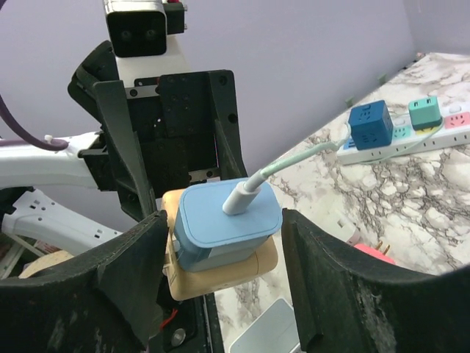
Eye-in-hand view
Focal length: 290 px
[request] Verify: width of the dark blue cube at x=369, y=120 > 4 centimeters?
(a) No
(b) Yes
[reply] b
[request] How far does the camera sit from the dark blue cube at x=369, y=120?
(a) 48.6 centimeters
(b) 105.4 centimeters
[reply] a
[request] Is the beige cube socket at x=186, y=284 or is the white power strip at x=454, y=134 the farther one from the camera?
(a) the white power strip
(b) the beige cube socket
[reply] a
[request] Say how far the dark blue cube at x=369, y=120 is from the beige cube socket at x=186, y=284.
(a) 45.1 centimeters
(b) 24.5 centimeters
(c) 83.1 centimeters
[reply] a
